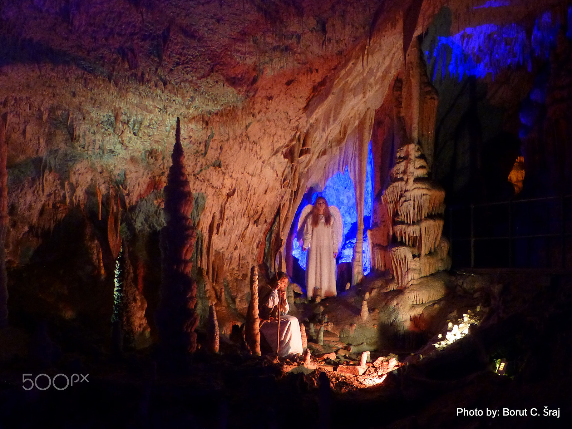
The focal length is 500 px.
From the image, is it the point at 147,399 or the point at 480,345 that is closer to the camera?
the point at 147,399

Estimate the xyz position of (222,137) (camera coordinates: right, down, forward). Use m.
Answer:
(-1.31, -1.58, 10.37)

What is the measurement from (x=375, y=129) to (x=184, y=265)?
8.51m

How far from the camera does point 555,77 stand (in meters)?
11.2

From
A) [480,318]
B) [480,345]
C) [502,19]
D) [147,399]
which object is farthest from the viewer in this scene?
[502,19]

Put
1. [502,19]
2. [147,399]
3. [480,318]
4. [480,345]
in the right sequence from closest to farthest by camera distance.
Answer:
[147,399], [480,345], [480,318], [502,19]

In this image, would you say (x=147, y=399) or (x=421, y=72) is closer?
(x=147, y=399)

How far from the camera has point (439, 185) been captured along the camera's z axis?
1223 cm

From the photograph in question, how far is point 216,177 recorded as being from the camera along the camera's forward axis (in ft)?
36.4

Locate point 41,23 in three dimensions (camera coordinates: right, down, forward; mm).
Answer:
(-3603, -2808, 7430)

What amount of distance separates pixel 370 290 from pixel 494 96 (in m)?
7.11

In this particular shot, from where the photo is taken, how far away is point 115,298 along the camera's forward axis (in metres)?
9.48

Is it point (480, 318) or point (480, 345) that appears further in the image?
point (480, 318)

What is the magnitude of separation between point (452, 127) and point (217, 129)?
7.95 metres

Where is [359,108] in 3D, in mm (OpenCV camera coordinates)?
(1817, -2610, 12422)

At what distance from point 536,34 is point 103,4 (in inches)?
388

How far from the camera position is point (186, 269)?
693 centimetres

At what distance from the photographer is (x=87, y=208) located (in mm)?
10102

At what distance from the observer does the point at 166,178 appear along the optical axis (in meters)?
10.4

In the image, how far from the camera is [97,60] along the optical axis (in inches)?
315

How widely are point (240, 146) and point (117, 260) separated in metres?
3.43

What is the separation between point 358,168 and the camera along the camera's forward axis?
13547 mm

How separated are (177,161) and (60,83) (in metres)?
2.82
